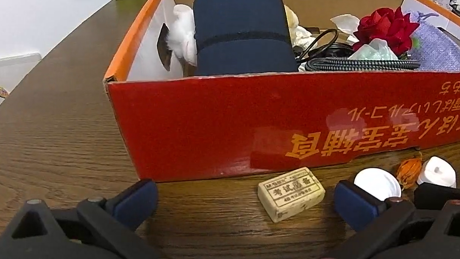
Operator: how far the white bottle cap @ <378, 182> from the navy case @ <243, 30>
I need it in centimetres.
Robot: 13.4 centimetres
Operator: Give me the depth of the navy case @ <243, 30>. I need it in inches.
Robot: 7.6 inches
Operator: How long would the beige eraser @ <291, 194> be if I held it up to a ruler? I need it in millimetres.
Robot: 34 millimetres
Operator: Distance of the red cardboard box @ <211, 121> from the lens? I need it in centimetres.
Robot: 13.4 centimetres
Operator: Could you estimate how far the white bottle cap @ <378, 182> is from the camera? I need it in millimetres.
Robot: 152 millimetres
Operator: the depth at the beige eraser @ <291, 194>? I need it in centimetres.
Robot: 14.5 centimetres
